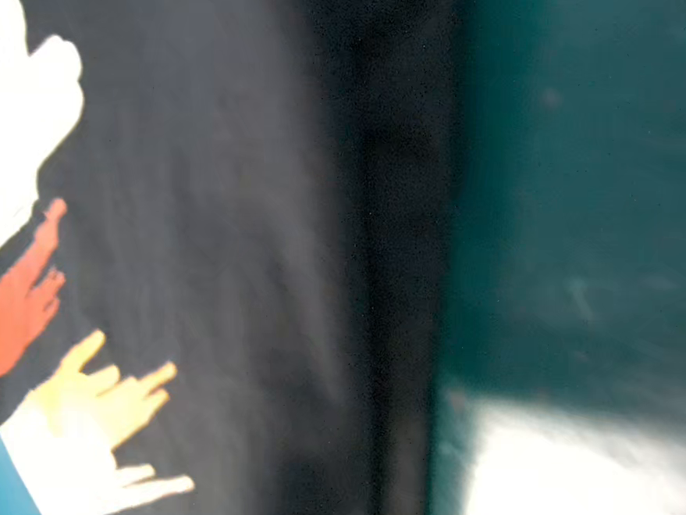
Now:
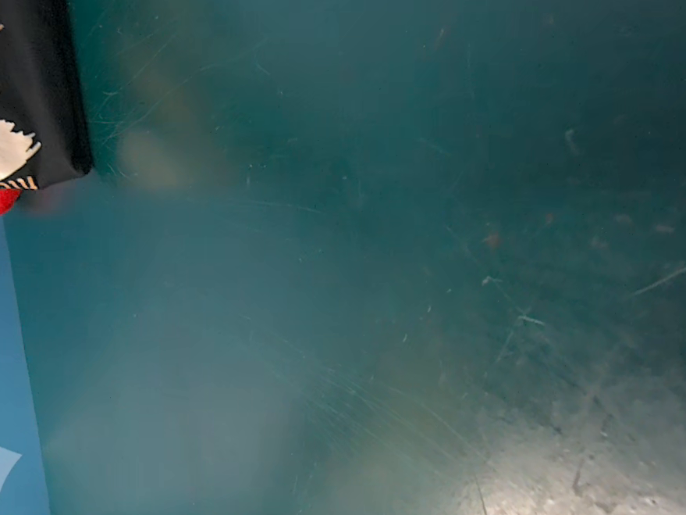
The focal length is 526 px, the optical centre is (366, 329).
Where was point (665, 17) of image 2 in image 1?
out of view
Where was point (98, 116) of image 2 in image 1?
out of view
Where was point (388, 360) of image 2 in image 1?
hidden
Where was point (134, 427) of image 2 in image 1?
hidden
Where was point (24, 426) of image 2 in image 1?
out of view
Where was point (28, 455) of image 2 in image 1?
out of view
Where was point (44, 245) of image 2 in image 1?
out of view
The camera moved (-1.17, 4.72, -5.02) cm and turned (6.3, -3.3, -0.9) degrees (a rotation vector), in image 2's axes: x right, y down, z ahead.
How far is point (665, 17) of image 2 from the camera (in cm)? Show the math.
Same point in image 1: out of view, so can't triangulate
Depth ≈ 10.9 cm
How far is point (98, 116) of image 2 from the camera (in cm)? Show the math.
Same point in image 1: out of view, so can't triangulate
Depth ≈ 34.7 cm
